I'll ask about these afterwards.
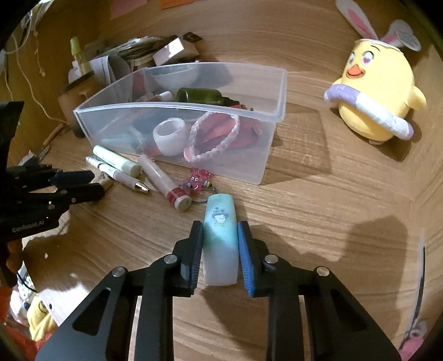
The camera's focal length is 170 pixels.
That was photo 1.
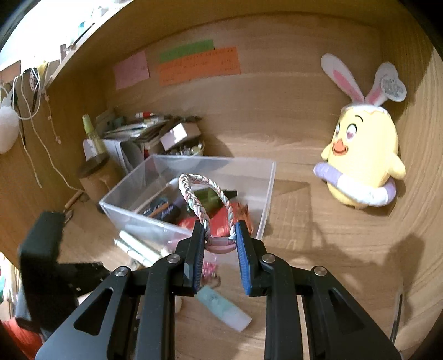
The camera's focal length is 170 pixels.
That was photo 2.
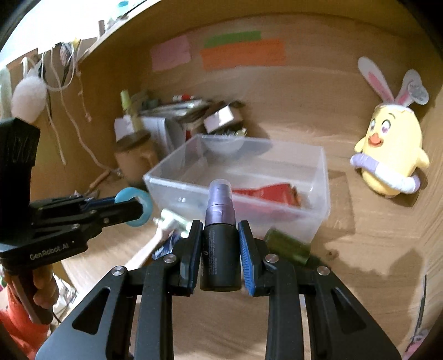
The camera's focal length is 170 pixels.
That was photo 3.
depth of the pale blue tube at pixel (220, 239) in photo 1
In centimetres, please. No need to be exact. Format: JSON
{"estimate_cm": 11}

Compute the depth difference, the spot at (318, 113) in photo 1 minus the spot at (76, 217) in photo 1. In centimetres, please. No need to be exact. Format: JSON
{"estimate_cm": 10}

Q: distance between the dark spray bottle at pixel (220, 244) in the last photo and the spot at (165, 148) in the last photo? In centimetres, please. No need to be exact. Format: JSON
{"estimate_cm": 31}

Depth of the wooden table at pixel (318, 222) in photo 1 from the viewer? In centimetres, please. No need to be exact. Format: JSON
{"estimate_cm": 13}

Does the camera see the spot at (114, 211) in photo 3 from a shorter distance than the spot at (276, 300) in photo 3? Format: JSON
{"estimate": false}

